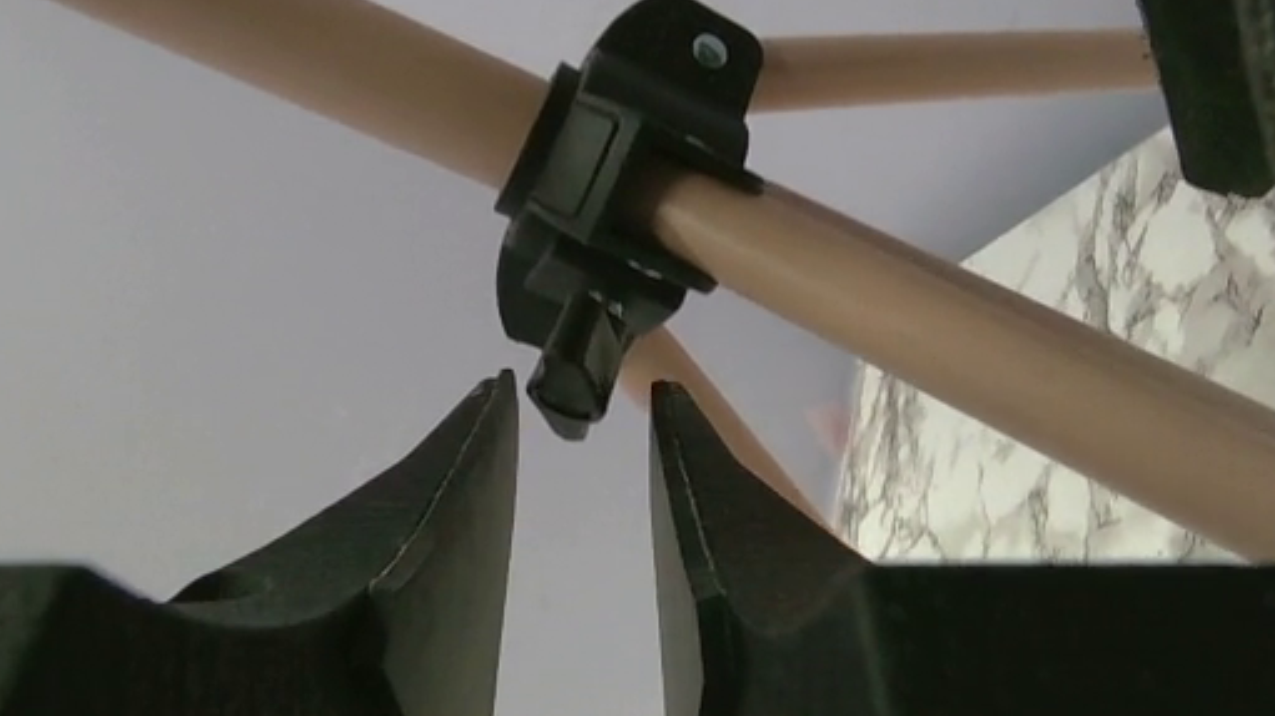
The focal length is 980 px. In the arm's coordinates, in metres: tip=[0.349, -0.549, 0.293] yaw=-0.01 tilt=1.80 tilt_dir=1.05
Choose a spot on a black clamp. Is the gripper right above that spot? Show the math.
Black clamp: at (659, 93)
Going straight down, the gripper lands at: (582, 405)
Error right in the picture ≈ 0.046 m
Error up in the picture ≈ 0.014 m
Picture right, in the arm's axes = (cos(yaw), sin(yaw)) = (cos(-0.01), sin(-0.01)) = (1.000, -0.010)
Picture up, in the arm's axes = (-sin(yaw), cos(yaw)) = (0.010, 1.000)
Move = error right × picture right + error up × picture up = 0.046 × (1.000, -0.010) + 0.014 × (0.010, 1.000) = (0.046, 0.014) m
New position = tip + move = (0.349, -0.549) + (0.046, 0.014) = (0.395, -0.535) m
Length of the move = √(0.046² + 0.014²) = 0.048 m
Lined up (within 0.02 m)? 0.048 ≥ 0.02, so no
